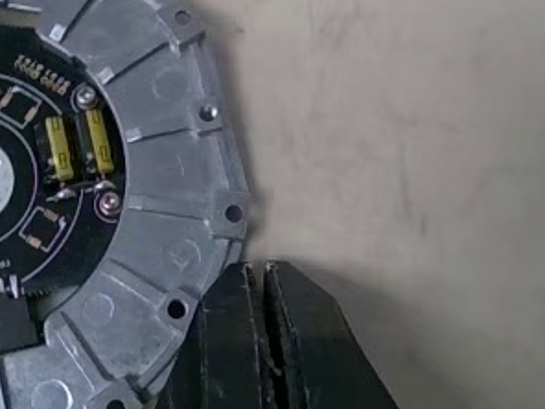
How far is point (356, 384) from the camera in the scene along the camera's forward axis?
74 mm

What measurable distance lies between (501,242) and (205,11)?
6.2cm

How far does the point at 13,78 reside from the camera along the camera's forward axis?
11.2cm

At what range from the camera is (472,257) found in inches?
4.43

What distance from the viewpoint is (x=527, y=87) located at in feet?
0.398

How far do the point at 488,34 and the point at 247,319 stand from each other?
70mm

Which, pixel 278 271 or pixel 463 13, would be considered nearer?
pixel 278 271

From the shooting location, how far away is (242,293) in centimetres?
8.7

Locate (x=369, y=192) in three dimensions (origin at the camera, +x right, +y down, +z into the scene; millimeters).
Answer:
(15, -2, 116)

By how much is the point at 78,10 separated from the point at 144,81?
17 mm

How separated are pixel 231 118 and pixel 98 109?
0.87 inches

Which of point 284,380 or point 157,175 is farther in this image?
point 157,175

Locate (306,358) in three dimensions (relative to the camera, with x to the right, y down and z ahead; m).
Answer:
(0.003, 0.016, 0.077)

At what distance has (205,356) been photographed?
0.247 feet

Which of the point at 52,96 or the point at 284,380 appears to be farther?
the point at 52,96

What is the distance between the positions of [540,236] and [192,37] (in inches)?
2.38

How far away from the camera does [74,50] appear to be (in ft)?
0.369

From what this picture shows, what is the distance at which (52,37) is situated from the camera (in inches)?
4.45

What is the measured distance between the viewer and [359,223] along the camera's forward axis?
115 mm

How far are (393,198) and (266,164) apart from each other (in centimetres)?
2.0

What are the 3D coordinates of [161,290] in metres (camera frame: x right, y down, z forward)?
(-0.016, 0.012, 0.103)
